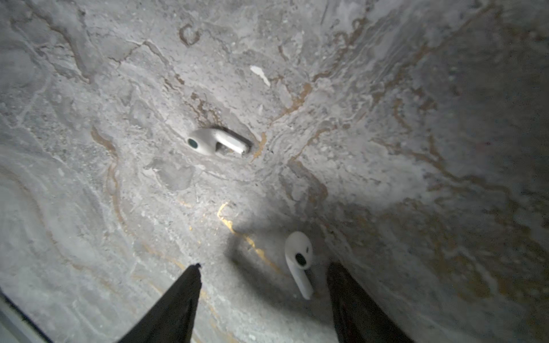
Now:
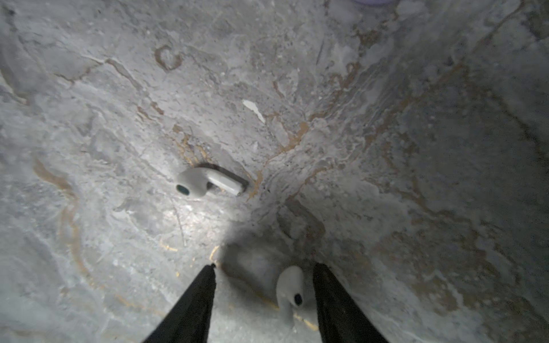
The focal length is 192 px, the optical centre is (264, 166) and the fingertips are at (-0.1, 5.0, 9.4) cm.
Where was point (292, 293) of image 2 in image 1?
[294, 253]
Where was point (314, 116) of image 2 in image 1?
[318, 76]
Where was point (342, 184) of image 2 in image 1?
[347, 145]
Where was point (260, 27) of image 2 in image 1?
out of view
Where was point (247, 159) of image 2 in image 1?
[253, 121]
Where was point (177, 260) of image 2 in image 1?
[190, 215]
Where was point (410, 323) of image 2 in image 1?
[426, 305]
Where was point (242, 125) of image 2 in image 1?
[249, 90]
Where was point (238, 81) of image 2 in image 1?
[246, 49]
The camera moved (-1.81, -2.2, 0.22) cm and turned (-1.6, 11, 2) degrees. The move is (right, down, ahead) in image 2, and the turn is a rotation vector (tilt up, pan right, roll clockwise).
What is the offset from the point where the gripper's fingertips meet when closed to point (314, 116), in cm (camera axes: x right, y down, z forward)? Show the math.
In image 1: (318, 76)
Lens distortion: small
Corrected for the turn = (318, 76) rotated by (1.6, -11, -2) degrees = (277, 71)
Shift in y = 71 − 116 = -45 px
Pixels from centre = 71 − 166 = -95 px
Depth = (focal length × move down − pixels from centre × move ahead) / shift = (192 × (-2.2) − (-95) × 0.22) / (-45) = (-422.4 − (-20.9)) / (-45) = -401.5 / (-45) = 8.9 cm
Right of the camera = (x − centre x) × depth / focal length = (314 − 264) × 8.9 / 192 = 2.3 cm
Down from the camera = (y − centre y) × depth / focal length = (116 − 166) × 8.9 / 192 = -2.3 cm
From the fingertips = (right, down, depth) − fingertips = (2.3, -2.3, 8.9) − (-0.1, 5.0, 9.4) = (2.4, -7.3, -0.5) cm
If I closed now, would that point be between the fingertips? no
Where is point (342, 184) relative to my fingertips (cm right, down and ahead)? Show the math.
In image 1: (347, 145)
Lens distortion: small
Corrected for the turn = (347, 145) rotated by (1.6, -11, -2) degrees = (306, 139)
Shift in y = 139 − 184 = -45 px
Pixels from centre = 139 − 166 = -27 px
Depth = (focal length × move down − pixels from centre × move ahead) / shift = (192 × (-2.2) − (-27) × 0.22) / (-45) = (-422.4 − (-5.94)) / (-45) = -416.46 / (-45) = 9.3 cm
Right of the camera = (x − centre x) × depth / focal length = (342 − 264) × 9.3 / 192 = 3.8 cm
Down from the camera = (y − centre y) × depth / focal length = (184 − 166) × 9.3 / 192 = 0.9 cm
From the fingertips = (right, down, depth) − fingertips = (3.8, 0.9, 9.3) − (-0.1, 5.0, 9.4) = (3.9, -4.1, -0.1) cm
If I closed now, would that point be between the fingertips? no
